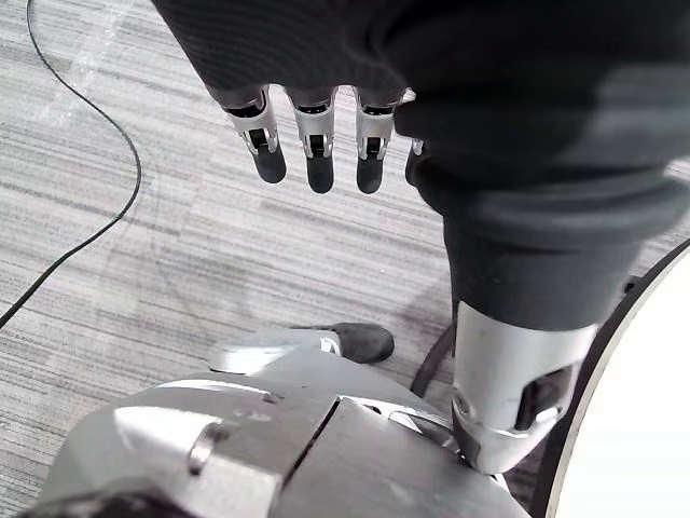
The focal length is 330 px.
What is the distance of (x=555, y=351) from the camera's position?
6.6 cm

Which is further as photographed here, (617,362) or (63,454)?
(617,362)

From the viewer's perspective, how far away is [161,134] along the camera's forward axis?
0.616 metres

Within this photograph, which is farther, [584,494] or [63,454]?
[584,494]

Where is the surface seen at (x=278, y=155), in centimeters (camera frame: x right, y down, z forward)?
(-4.0, -6.1, 17.5)

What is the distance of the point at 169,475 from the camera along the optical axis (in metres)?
0.070

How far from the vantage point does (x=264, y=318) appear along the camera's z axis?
552mm

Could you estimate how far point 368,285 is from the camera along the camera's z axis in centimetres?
57.7

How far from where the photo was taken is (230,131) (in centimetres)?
62.2

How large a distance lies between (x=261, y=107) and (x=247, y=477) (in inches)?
5.13

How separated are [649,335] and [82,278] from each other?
0.744 m

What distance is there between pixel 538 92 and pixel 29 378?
2.470 ft

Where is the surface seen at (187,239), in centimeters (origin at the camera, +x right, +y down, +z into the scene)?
(-29.5, -5.3, 57.6)

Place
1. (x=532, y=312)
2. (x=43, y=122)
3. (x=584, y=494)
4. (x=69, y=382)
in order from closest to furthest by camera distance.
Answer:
(x=532, y=312), (x=584, y=494), (x=69, y=382), (x=43, y=122)

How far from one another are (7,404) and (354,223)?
0.637 m

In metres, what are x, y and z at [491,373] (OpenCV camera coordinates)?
(0.031, 0.024, 0.073)

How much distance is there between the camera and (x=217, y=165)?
23.90 inches

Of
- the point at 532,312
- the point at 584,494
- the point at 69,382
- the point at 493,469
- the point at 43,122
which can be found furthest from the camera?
the point at 43,122

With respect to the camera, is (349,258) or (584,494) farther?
(349,258)

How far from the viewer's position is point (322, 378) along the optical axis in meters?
0.154

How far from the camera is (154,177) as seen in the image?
0.598m

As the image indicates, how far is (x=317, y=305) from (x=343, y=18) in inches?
20.28

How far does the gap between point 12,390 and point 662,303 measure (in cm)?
83.5
